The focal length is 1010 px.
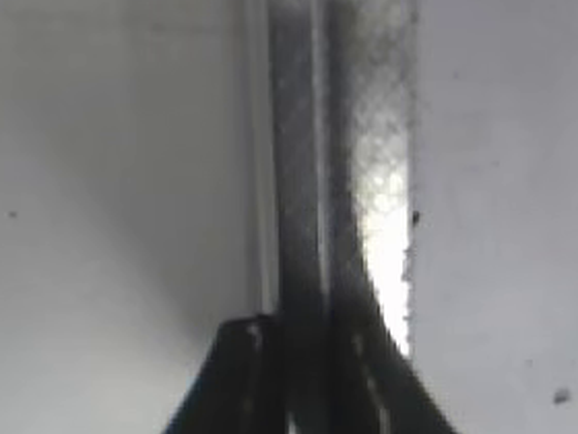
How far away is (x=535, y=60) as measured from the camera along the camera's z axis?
11.8 centimetres

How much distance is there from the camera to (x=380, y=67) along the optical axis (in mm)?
116

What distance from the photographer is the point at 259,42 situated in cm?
11.5

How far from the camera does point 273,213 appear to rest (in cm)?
12.1

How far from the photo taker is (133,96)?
117 millimetres

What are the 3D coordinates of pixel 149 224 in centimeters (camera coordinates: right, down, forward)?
(-1.7, 0.1, 12.4)

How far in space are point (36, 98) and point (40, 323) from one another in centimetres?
2.9

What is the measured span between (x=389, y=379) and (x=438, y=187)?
0.097 ft

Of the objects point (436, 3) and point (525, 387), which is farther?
point (525, 387)

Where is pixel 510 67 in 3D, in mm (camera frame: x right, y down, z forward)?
(26, -17, 118)

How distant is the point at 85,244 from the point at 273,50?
34 millimetres

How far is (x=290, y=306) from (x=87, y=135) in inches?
1.24

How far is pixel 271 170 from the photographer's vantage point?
119 mm

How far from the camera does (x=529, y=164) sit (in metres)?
0.122

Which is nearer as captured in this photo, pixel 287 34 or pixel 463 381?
pixel 287 34

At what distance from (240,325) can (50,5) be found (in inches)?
1.66

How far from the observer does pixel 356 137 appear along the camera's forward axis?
0.387 ft

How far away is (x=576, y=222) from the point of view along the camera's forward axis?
0.127 meters

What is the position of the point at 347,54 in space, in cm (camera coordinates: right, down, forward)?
(0.7, -1.8, 11.4)
